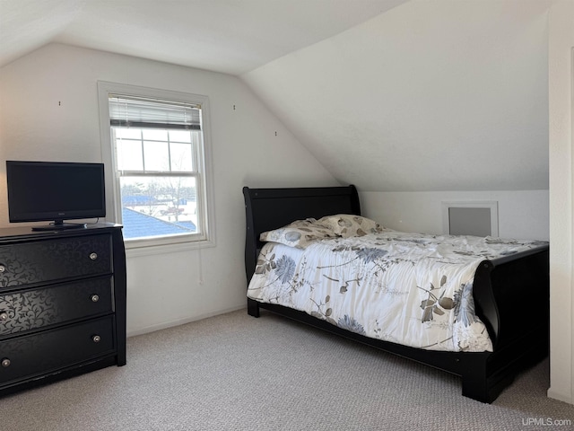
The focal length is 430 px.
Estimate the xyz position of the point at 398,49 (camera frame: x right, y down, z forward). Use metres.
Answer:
(0.75, -1.11, 2.89)

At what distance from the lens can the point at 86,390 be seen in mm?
2572

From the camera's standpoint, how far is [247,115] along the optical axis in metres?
4.19

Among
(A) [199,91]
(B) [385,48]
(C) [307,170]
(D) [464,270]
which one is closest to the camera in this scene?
(D) [464,270]

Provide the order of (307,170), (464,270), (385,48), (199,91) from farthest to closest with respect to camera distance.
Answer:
(307,170) > (199,91) > (385,48) > (464,270)

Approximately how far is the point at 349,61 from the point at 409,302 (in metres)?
1.80

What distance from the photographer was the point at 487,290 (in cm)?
227

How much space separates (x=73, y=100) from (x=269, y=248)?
1952mm

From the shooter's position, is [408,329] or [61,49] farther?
[61,49]

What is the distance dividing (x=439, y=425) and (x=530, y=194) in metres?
2.17

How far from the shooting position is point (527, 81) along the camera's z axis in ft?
8.67

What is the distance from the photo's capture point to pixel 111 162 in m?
3.38

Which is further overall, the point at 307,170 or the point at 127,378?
the point at 307,170

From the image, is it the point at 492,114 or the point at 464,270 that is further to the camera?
the point at 492,114

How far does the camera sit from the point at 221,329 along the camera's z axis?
360cm

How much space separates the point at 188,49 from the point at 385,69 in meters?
1.50

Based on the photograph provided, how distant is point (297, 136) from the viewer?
4.50 meters

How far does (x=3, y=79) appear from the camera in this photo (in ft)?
9.53

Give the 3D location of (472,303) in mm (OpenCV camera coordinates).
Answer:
(988, 471, 2293)

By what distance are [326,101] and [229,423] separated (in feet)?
8.69

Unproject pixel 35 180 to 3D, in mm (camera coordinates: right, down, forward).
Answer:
(-1608, -221, 2748)

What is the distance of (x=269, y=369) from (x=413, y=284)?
107cm

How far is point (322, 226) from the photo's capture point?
3938mm
